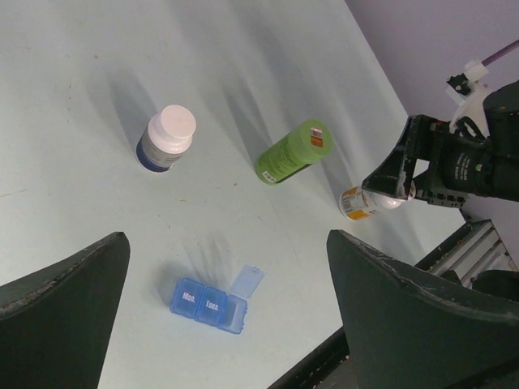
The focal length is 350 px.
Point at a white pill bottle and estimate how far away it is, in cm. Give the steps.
Position in the image: (164, 143)
Edge pixels: (148, 123), (183, 152)
Size in pixels = sqrt((183 - 148)^2 + (152 - 123)^2) = 45 px
True size: about 4.7 cm
Distance from the camera = focal length * true size / size in pixels = 350 * 4.7 / 45 = 36.6 cm
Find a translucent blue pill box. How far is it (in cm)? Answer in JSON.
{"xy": [200, 301], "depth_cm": 37.7}
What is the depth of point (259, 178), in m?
0.494
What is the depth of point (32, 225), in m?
0.346
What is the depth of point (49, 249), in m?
0.347
